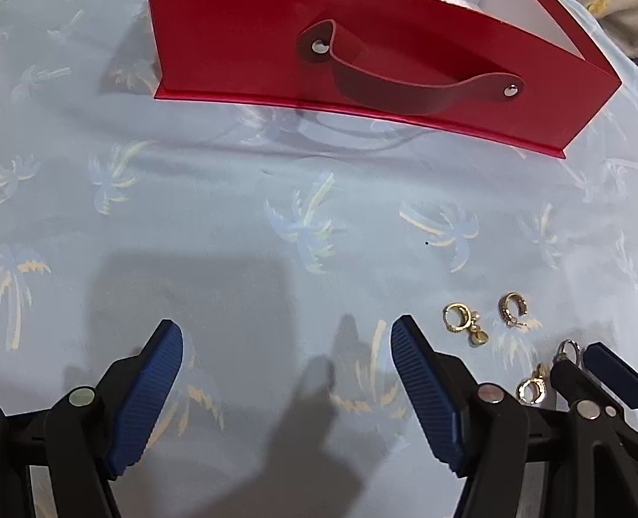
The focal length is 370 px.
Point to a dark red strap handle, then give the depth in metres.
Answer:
(402, 88), 0.163 metres

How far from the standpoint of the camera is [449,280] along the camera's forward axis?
18.6 cm

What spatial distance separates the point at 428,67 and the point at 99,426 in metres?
0.227

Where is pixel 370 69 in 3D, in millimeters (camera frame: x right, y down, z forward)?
(32, -109, 191)

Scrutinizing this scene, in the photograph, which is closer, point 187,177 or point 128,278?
point 128,278

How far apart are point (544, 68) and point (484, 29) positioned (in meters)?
0.057

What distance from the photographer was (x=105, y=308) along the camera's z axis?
0.145 metres

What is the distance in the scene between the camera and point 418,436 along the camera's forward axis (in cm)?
15.0

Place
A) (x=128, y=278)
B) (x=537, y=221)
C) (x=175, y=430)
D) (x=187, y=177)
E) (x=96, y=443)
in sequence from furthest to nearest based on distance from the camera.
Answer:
(x=537, y=221), (x=187, y=177), (x=128, y=278), (x=175, y=430), (x=96, y=443)

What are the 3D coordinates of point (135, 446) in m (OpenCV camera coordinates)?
(-0.042, 0.046, 0.071)

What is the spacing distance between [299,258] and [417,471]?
117 millimetres

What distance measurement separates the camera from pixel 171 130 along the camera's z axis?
192 millimetres

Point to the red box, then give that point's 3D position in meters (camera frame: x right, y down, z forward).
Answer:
(225,34), at (-0.049, -0.121, 0.167)

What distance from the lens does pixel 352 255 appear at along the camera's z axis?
0.181 m

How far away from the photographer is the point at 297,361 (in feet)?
0.507

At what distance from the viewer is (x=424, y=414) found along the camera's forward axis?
0.090 meters

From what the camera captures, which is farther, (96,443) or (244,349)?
(244,349)

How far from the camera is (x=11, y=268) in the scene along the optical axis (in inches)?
5.49

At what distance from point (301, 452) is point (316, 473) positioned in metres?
0.012
